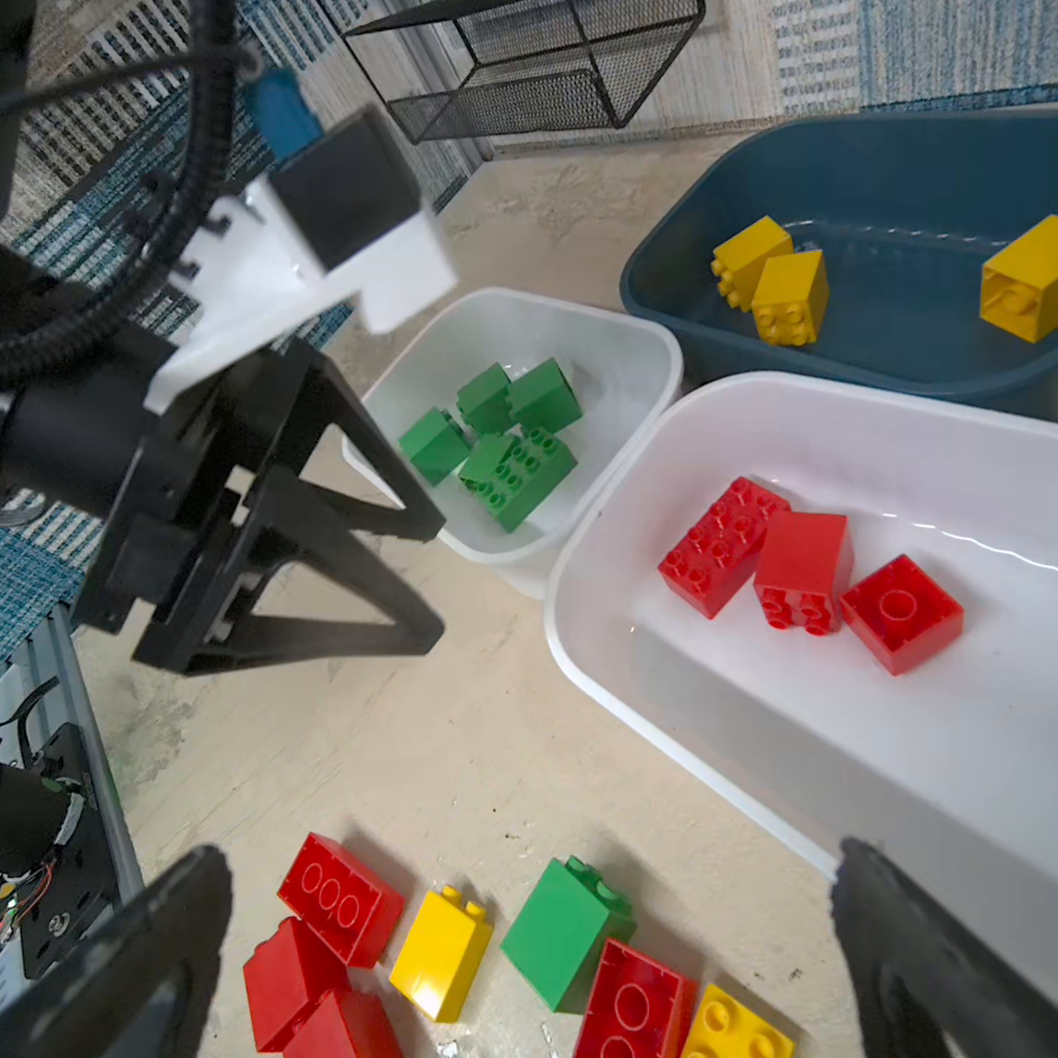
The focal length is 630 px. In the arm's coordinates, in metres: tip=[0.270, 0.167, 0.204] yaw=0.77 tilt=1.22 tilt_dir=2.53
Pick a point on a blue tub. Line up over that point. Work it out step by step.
Blue tub: at (904, 172)
Where the gripper would land: (773, 1010)
Offset right in the picture: about 0.173 m
Offset up in the picture: about 0.351 m
Picture right, in the arm's axes = (cos(yaw), sin(yaw)) = (cos(0.77), sin(0.77)) = (0.718, 0.696)
Picture up, in the arm's axes = (-sin(yaw), cos(yaw)) = (-0.696, 0.718)
Move = offset right * picture right + offset up * picture up = 0.173 * (0.718, 0.696) + 0.351 * (-0.696, 0.718) = (-0.120, 0.372) m
New position = tip + move = (0.270, 0.167) + (-0.120, 0.372) = (0.150, 0.539) m
Distance to move = sqrt((-0.120)^2 + 0.372^2) = 0.391 m
Lined up before the move (within 0.02 m)? 0.391 >= 0.02, so no
